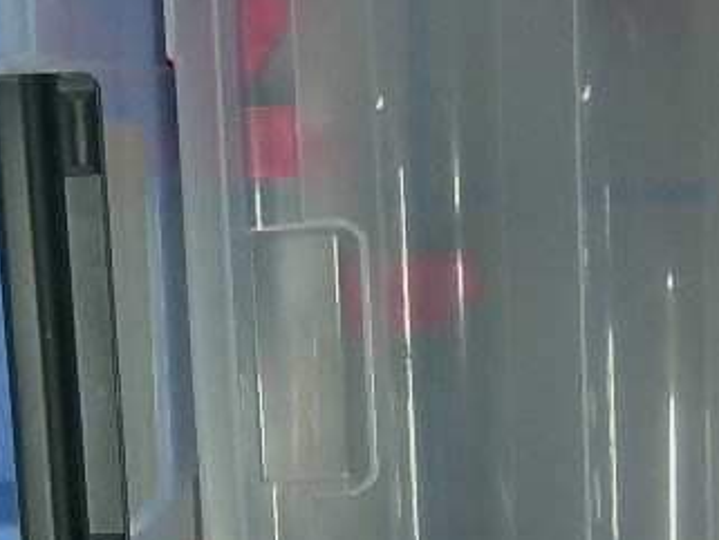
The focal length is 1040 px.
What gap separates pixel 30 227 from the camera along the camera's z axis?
306mm

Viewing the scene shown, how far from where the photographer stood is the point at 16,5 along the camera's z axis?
0.993ft

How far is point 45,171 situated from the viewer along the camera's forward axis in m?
0.304

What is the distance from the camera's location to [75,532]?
1.052 ft

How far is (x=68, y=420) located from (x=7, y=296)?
42mm

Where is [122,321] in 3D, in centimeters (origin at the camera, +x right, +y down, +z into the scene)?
(-7.4, 1.6, 32.5)

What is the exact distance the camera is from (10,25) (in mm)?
303

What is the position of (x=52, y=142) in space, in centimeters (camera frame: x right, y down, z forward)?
(-9.1, -3.8, 30.4)

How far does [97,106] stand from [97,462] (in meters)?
0.109

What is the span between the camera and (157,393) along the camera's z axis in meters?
0.423

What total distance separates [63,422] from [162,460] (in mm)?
118

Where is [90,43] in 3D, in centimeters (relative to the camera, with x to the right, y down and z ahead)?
(-9.2, -7.8, 35.2)

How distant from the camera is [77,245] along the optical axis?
31.1 cm

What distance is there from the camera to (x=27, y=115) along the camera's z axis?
0.983 feet

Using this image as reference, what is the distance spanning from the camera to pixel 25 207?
30.4 centimetres
